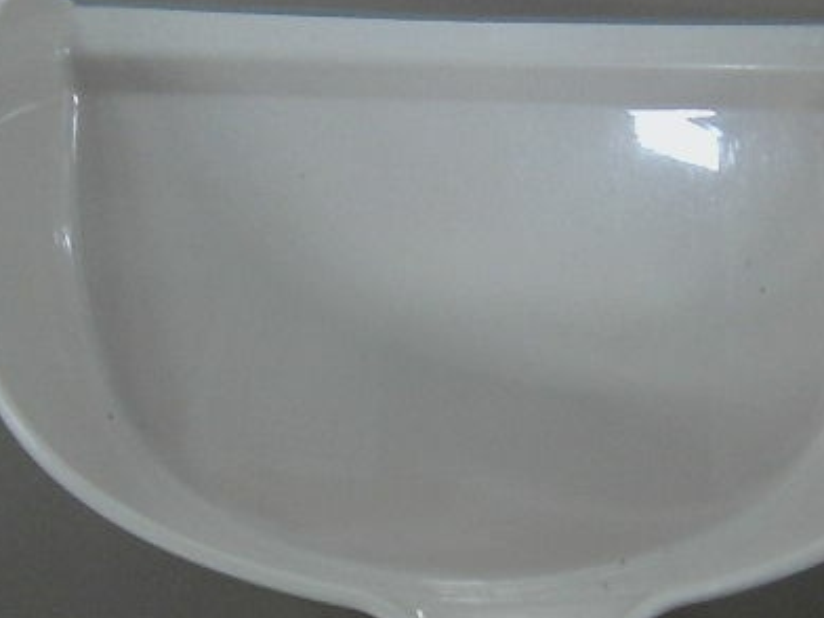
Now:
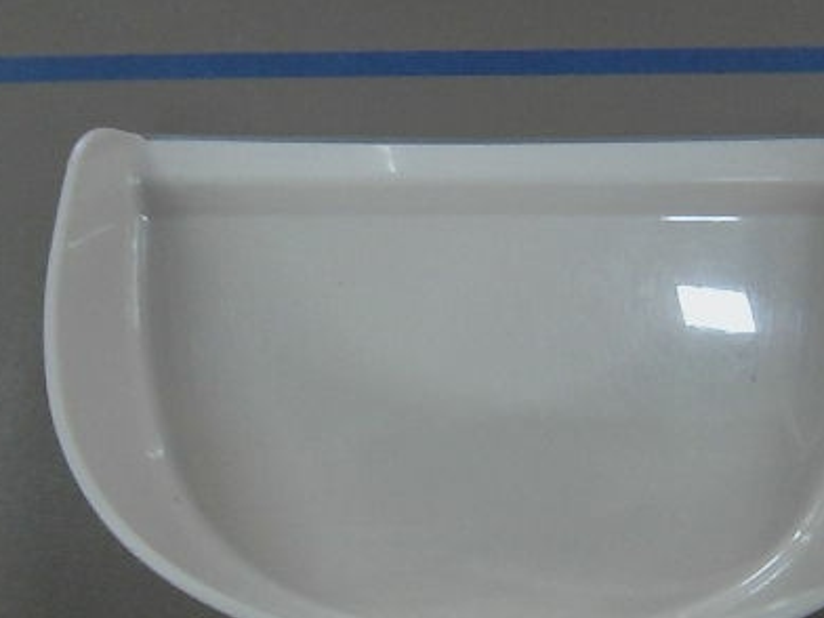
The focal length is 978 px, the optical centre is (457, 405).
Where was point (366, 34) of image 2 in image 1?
out of view
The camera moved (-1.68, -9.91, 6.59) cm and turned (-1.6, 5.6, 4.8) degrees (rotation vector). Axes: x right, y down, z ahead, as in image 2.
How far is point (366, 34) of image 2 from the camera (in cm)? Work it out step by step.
In image 1: out of view, so can't triangulate
Estimated depth ~ 31.6 cm
